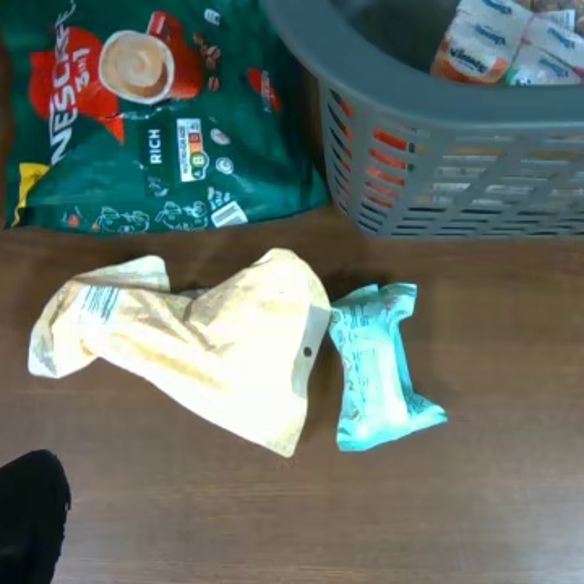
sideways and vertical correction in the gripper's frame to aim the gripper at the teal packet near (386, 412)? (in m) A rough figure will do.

right: 0.02 / down: 0.17

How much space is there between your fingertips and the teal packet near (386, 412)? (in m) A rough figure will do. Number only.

0.29

